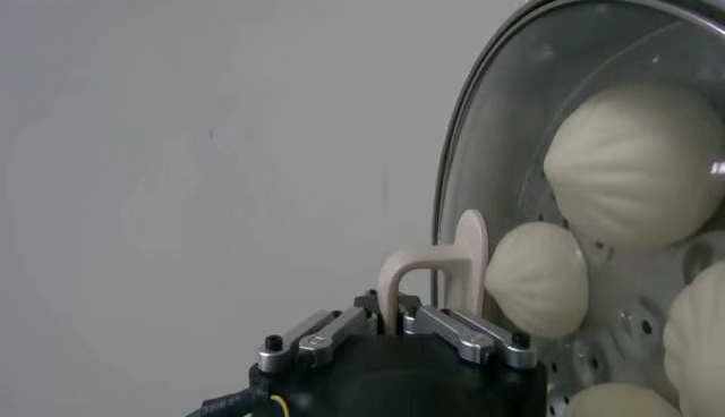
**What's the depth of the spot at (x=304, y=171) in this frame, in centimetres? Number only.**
49

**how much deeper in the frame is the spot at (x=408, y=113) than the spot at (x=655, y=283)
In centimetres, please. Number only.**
30

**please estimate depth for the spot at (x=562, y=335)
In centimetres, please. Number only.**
24

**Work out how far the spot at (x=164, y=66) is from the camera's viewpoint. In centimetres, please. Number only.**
46

